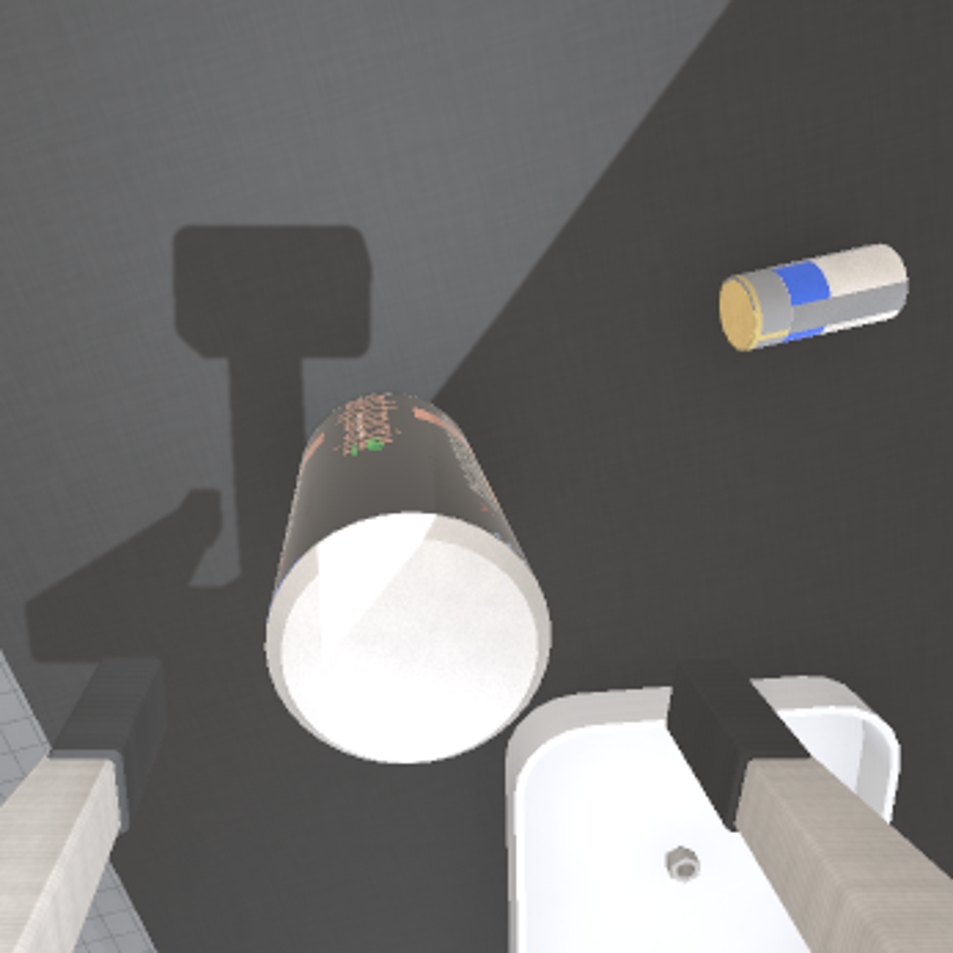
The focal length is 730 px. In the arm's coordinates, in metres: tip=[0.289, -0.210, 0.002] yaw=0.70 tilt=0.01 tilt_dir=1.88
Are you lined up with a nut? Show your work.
Nut: at (682, 863)
Where the gripper would land: (400, 550)
Offset right in the image ≈ 0.140 m
Offset up in the image ≈ -0.208 m
Image right, in the arm's axes = (cos(yaw), sin(yaw)) = (cos(0.70), sin(0.70)) = (0.765, 0.644)
Image up, in the arm's axes = (-sin(yaw), cos(yaw)) = (-0.644, 0.765)
Move = offset right · image right + offset up · image up = 0.140 · (0.765, 0.644) + (-0.208) · (-0.644, 0.765) = (0.241, -0.069) m
New position = tip + move = (0.289, -0.210) + (0.241, -0.069) = (0.530, -0.279) m
Length of the move = √(0.241² + (-0.069)²) = 0.251 m
Lined up (within 0.02 m)? 0.251 ≥ 0.02, so no
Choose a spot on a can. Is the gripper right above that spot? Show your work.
Can: at (402, 591)
Where the gripper would land: (400, 550)
Offset right in the image ≈ 0.001 m
Offset up in the image ≈ -0.010 m
Image right, in the arm's axes = (cos(yaw), sin(yaw)) = (cos(0.70), sin(0.70)) = (0.765, 0.644)
Image up, in the arm's axes = (-sin(yaw), cos(yaw)) = (-0.644, 0.765)
Move = offset right · image right + offset up · image up = 0.001 · (0.765, 0.644) + (-0.010) · (-0.644, 0.765) = (0.007, -0.007) m
New position = tip + move = (0.289, -0.210) + (0.007, -0.007) = (0.296, -0.217) m
Length of the move = √(0.007² + (-0.007)²) = 0.010 m
Lined up (within 0.02 m)? 0.010 < 0.02, so yes
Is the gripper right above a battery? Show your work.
Battery: at (811, 297)
Where the gripper would land: (400, 550)
Offset right in the image ≈ 0.139 m
Offset up in the image ≈ 0.046 m
Image right, in the arm's axes = (cos(yaw), sin(yaw)) = (cos(0.70), sin(0.70)) = (0.765, 0.644)
Image up, in the arm's axes = (-sin(yaw), cos(yaw)) = (-0.644, 0.765)
Move = offset right · image right + offset up · image up = 0.139 · (0.765, 0.644) + 0.046 · (-0.644, 0.765) = (0.077, 0.125) m
New position = tip + move = (0.289, -0.210) + (0.077, 0.125) = (0.366, -0.085) m
Length of the move = √(0.077² + 0.125²) = 0.147 m
Lined up (within 0.02 m)? 0.147 ≥ 0.02, so no
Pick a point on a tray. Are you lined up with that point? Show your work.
Tray: at (649, 811)
Where the gripper would land: (400, 550)
Offset right in the image ≈ 0.124 m
Offset up in the image ≈ -0.185 m
Image right, in the arm's axes = (cos(yaw), sin(yaw)) = (cos(0.70), sin(0.70)) = (0.765, 0.644)
Image up, in the arm's axes = (-sin(yaw), cos(yaw)) = (-0.644, 0.765)
Move = offset right · image right + offset up · image up = 0.124 · (0.765, 0.644) + (-0.185) · (-0.644, 0.765) = (0.214, -0.062) m
New position = tip + move = (0.289, -0.210) + (0.214, -0.062) = (0.503, -0.272) m
Length of the move = √(0.214² + (-0.062)²) = 0.223 m
Lined up (within 0.02 m)? 0.223 ≥ 0.02, so no
